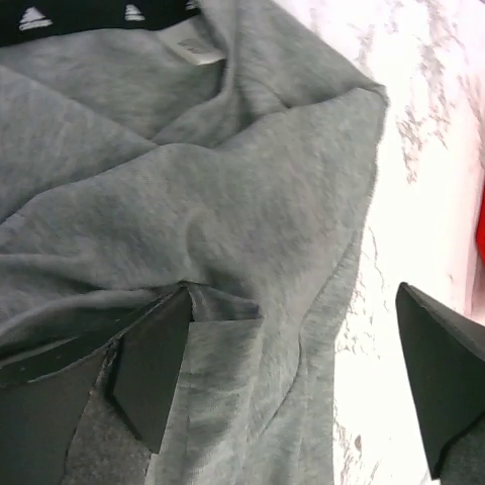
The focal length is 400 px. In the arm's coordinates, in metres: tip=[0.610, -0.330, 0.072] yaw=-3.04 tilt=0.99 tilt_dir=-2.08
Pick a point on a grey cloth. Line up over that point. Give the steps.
Grey cloth: at (131, 171)
Where the gripper would land: (270, 287)
Gap right in the image ≈ -0.048 m
Gap up in the image ≈ 0.044 m
Image right, in the arm's axes = (cos(yaw), sin(yaw)) = (cos(-3.04), sin(-3.04)) = (-0.995, -0.101)
Image up, in the arm's axes = (-sin(yaw), cos(yaw)) = (0.101, -0.995)
Move = gap right * image right + gap up * image up = -0.048 * (-0.995, -0.101) + 0.044 * (0.101, -0.995) = (0.052, -0.039) m
Goal = tip + move = (0.610, -0.330) + (0.052, -0.039) = (0.662, -0.369) m
Length of the move = sqrt(0.052^2 + (-0.039)^2) = 0.065 m
Lined up before moving (within 0.02 m)? 0.065 >= 0.02, so no
